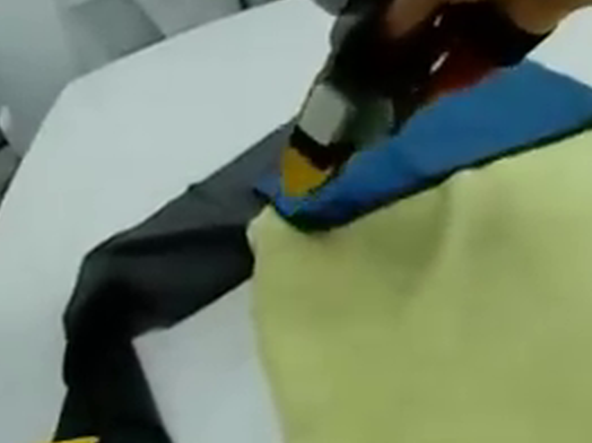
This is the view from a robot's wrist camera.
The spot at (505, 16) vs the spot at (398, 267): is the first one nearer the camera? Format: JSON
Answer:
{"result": true}
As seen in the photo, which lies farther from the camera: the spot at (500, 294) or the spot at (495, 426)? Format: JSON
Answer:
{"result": "spot at (500, 294)"}
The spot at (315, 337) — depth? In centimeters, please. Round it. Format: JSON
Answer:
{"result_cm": 25}
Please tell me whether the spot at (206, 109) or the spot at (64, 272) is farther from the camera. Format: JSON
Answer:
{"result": "spot at (206, 109)"}
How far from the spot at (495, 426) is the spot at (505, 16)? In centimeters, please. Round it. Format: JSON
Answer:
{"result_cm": 19}
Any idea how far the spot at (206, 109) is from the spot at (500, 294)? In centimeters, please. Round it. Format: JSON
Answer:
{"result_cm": 44}
